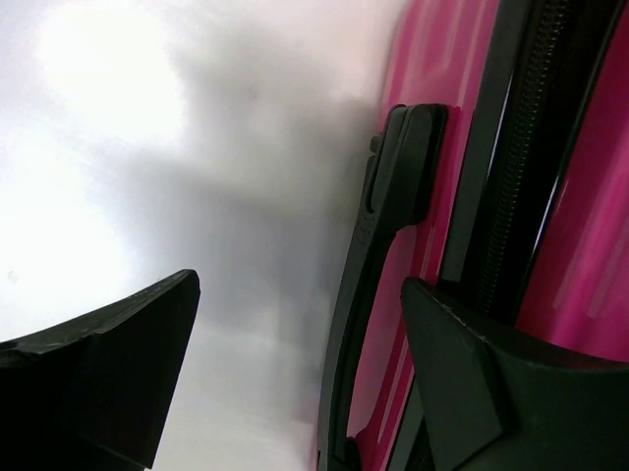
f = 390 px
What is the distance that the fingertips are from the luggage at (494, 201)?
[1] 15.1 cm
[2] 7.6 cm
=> 2
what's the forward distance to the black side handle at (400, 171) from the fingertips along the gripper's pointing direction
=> 1.6 cm
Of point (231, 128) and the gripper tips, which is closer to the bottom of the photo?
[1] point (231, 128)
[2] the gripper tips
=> 2
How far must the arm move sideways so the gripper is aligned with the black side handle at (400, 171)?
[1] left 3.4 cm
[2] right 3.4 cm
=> 2
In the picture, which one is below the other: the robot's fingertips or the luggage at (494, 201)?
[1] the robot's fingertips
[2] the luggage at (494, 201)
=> 1
